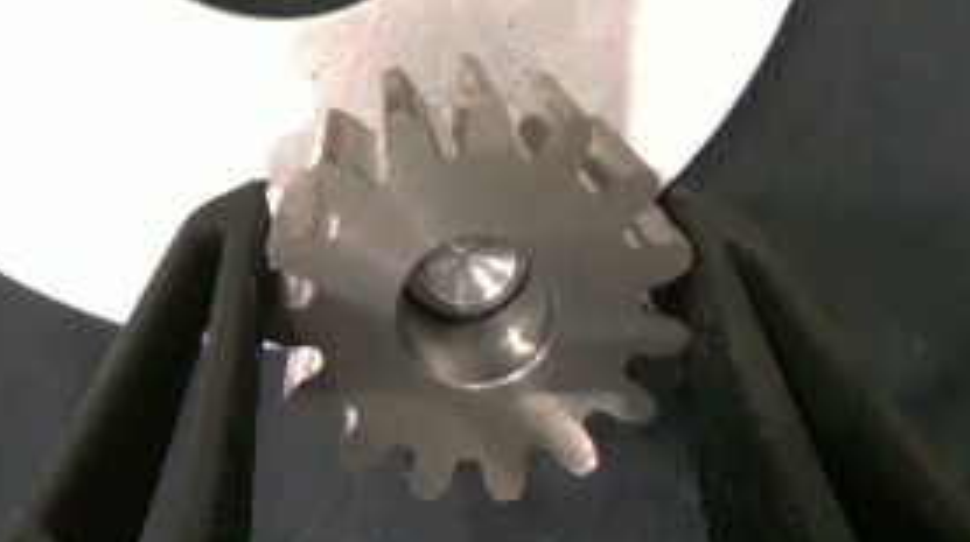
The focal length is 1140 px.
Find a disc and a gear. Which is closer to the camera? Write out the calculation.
Disc: at (61, 103), depth ≈ 14.3 cm
Gear: at (527, 211), depth ≈ 10.4 cm
Depths: 10.4 < 14.3
Answer: gear
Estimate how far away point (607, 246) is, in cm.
10.6
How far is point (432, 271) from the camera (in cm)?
12.1
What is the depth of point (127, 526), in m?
0.088
